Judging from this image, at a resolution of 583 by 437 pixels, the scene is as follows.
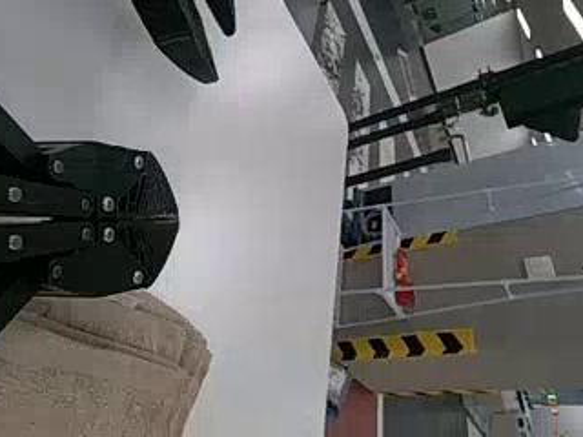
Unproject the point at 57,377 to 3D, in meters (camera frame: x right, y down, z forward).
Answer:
(-0.122, 0.084, 0.212)

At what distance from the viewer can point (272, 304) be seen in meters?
0.43

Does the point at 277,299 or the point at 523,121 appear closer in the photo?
the point at 277,299

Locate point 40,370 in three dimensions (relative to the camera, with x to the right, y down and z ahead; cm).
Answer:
(-12.7, 7.7, 20.6)

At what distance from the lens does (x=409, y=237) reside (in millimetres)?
2451

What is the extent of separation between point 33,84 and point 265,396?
12.55 inches

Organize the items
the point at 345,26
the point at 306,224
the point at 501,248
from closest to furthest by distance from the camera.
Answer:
the point at 306,224, the point at 501,248, the point at 345,26

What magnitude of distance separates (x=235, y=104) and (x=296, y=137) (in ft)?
0.45

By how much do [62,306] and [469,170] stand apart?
265.6 centimetres

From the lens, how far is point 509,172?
2.35 m

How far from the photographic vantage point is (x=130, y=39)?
1.077 ft

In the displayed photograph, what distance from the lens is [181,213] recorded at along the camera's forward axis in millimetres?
341

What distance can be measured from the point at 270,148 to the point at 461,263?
1.95 m

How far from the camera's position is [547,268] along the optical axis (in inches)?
74.38

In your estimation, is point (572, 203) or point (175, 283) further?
point (572, 203)

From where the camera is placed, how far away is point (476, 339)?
75.23 inches

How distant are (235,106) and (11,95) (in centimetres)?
24.4

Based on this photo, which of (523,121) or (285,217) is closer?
(285,217)

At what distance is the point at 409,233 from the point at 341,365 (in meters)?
0.89

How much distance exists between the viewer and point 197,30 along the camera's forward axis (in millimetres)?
246

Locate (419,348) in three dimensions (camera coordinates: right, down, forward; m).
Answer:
(0.672, 0.681, 2.032)

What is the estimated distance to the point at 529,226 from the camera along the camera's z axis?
6.842ft

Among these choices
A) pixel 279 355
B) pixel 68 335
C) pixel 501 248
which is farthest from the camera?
pixel 501 248
